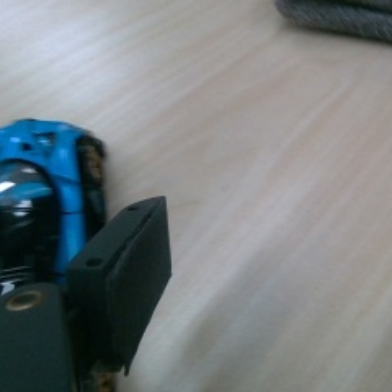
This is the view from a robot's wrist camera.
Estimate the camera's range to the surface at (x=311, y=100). 0.195 meters
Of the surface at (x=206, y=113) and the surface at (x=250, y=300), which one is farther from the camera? the surface at (x=206, y=113)
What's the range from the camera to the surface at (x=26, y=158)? 0.154 meters
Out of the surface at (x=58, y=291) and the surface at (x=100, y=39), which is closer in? the surface at (x=58, y=291)
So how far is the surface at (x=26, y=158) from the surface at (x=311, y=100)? 0.144 meters
